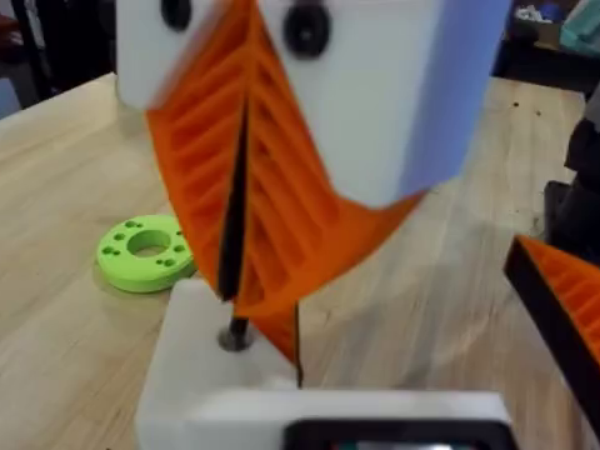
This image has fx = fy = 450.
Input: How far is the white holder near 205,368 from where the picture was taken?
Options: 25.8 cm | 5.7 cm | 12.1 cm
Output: 12.1 cm
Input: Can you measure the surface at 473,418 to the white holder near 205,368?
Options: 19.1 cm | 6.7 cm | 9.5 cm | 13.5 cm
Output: 6.7 cm
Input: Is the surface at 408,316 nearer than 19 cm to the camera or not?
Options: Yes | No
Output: No
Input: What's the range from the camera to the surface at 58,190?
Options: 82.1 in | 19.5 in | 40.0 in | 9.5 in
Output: 19.5 in
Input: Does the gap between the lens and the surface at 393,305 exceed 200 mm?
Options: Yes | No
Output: Yes
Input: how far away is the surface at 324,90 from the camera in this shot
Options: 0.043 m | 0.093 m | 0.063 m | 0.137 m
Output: 0.093 m
